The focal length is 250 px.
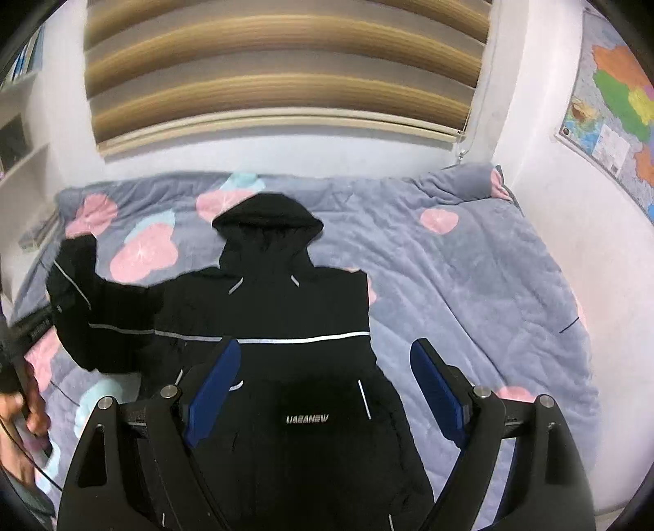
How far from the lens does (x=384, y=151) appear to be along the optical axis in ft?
2.598

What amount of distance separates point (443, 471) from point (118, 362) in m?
0.648

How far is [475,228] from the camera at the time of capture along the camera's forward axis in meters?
0.606

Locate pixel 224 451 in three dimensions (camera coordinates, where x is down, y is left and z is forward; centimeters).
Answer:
(29.3, 16.3, 31.0)

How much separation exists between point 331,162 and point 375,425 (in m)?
0.779

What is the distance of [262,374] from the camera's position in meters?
0.419

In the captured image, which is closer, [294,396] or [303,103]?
[294,396]

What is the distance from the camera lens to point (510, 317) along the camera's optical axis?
46.0 centimetres

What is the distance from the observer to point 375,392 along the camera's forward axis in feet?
1.352

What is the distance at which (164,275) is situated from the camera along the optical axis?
0.535 m

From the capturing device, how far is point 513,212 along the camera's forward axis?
22.53 inches

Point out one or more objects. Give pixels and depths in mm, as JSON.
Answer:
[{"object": "black jacket", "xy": [286, 311], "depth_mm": 512}, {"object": "quilt", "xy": [470, 286], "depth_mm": 557}]

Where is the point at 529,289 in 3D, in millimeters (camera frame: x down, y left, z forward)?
(40, -488, 453)

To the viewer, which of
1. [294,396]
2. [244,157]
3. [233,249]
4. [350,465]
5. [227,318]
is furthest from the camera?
[244,157]

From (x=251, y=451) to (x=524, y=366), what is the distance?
0.563 meters

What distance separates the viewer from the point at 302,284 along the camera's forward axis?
1.826 feet

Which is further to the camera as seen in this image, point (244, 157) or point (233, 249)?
point (244, 157)

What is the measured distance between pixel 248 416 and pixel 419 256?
54.5 cm
